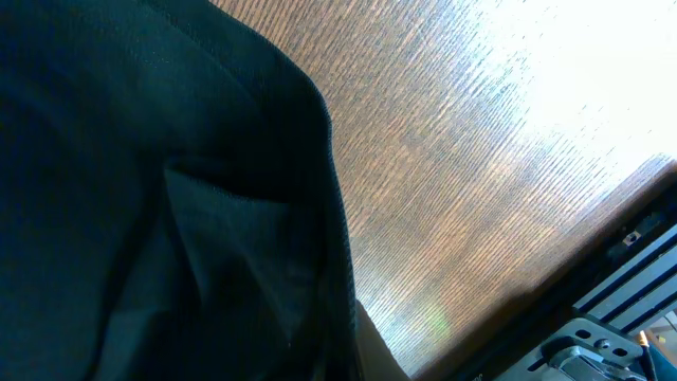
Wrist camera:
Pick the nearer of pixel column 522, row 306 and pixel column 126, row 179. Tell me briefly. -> Pretty sure it's pixel column 126, row 179.
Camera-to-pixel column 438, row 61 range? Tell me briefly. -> 0.158 metres, roughly.
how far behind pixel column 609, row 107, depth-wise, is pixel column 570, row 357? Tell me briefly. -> 0.046 metres more distance.
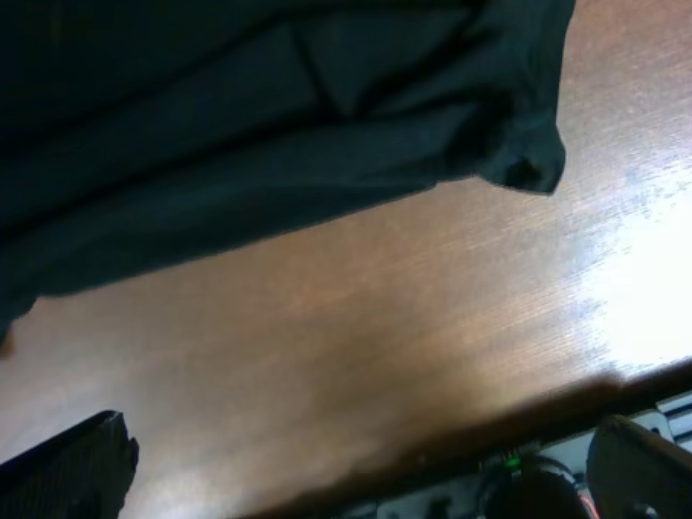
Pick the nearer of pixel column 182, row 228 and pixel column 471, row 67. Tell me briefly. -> Pretty sure it's pixel column 471, row 67.
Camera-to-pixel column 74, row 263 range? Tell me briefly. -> 0.324 metres, roughly.
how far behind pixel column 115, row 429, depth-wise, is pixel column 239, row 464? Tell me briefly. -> 0.279 metres more distance.
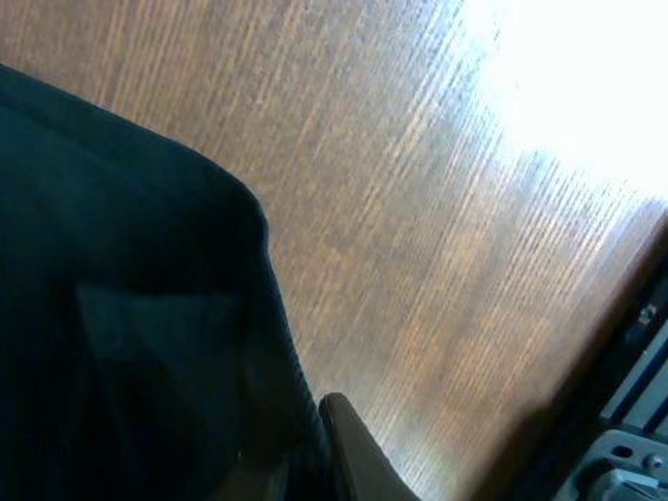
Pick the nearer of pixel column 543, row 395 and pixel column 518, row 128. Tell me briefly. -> Pretty sure it's pixel column 518, row 128.
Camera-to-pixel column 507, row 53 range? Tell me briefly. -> 0.175 metres, roughly.
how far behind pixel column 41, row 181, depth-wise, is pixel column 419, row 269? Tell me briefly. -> 0.037 metres more distance.
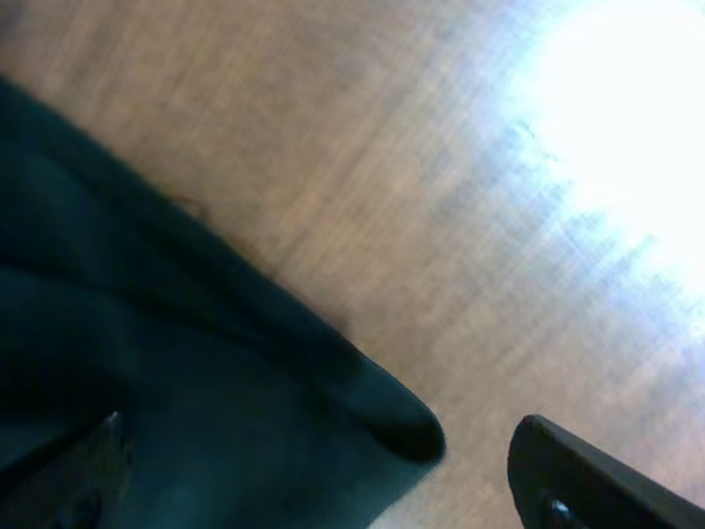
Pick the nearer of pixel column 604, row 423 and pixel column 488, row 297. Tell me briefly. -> Pretty sure it's pixel column 488, row 297.
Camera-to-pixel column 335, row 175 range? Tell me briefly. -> 0.113 metres, roughly.
